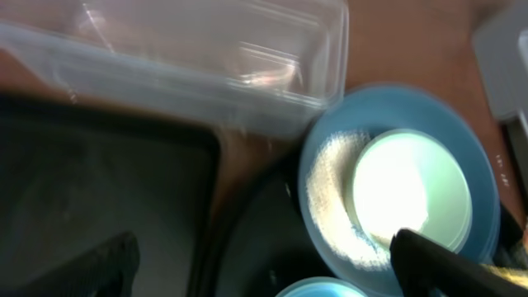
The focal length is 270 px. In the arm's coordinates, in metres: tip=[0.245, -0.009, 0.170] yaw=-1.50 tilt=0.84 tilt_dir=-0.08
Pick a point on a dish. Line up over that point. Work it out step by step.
Dish: pixel (478, 190)
Spot straight below the gripper: (233, 249)
Error right in the image: about 0.239 m
Error up in the image: about 0.058 m
Image right, in the arm's axes = (cos(yaw), sin(yaw)) = (cos(-1.50), sin(-1.50)) = (0.071, -0.997)
Image up, in the arm's axes = (-sin(yaw), cos(yaw)) = (0.997, 0.071)
Move = error right * image right + error up * image up = 0.239 * (0.071, -0.997) + 0.058 * (0.997, 0.071) = (0.075, -0.234) m
Target = tip + move = (0.245, -0.009) + (0.075, -0.234) = (0.320, -0.243) m
Distance to move = sqrt(0.075^2 + (-0.234)^2) = 0.246 m
Lined up before the move (within 0.02 m)? 0.246 >= 0.02, so no
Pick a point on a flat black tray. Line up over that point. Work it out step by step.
Flat black tray: pixel (98, 181)
Spot straight below the gripper: (233, 249)
Error right in the image: about -0.133 m
Error up in the image: about 0.060 m
Image right, in the arm's axes = (cos(yaw), sin(yaw)) = (cos(-1.50), sin(-1.50)) = (0.071, -0.997)
Image up, in the arm's axes = (-sin(yaw), cos(yaw)) = (0.997, 0.071)
Move = error right * image right + error up * image up = -0.133 * (0.071, -0.997) + 0.060 * (0.997, 0.071) = (0.050, 0.137) m
Target = tip + move = (0.245, -0.009) + (0.050, 0.137) = (0.295, 0.128) m
Distance to move = sqrt(0.050^2 + 0.137^2) = 0.146 m
Lined up before the move (within 0.02 m)? 0.146 >= 0.02, so no
